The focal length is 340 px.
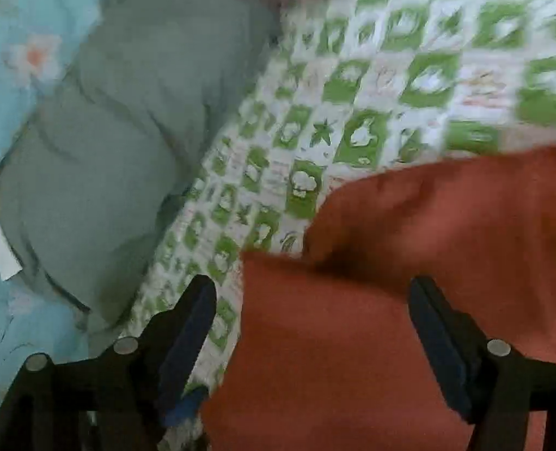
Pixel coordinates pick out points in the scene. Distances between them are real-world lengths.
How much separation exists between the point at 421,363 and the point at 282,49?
12.67 inches

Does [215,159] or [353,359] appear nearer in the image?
[353,359]

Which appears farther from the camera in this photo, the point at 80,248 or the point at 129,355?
the point at 80,248

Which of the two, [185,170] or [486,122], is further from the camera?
[185,170]

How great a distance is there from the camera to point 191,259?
0.35 meters

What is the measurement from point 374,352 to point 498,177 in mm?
106

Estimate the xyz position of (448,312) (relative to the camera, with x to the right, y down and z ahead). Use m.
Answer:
(0.048, 0.026, 0.086)

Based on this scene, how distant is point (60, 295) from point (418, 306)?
21.59 inches

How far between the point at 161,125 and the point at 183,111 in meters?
0.03

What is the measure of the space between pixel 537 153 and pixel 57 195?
0.48m

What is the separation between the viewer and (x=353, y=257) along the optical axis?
187 mm

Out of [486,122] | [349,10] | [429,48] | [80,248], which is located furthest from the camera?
[80,248]

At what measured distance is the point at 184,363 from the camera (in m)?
0.09

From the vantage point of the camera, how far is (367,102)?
215 millimetres

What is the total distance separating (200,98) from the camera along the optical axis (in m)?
0.38

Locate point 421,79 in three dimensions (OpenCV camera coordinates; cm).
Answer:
(9.0, -9.2, 18.4)

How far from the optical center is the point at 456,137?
0.16 metres

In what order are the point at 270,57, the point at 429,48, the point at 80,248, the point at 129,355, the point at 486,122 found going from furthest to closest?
the point at 80,248, the point at 270,57, the point at 429,48, the point at 486,122, the point at 129,355

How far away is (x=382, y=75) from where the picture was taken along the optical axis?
0.21 meters

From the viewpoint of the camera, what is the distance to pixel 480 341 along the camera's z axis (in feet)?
0.24

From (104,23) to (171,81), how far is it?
17.2cm

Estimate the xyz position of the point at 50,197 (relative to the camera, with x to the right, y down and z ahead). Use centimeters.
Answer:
(-30.6, -2.8, 37.3)

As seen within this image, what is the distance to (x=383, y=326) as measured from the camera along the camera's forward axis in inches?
6.22
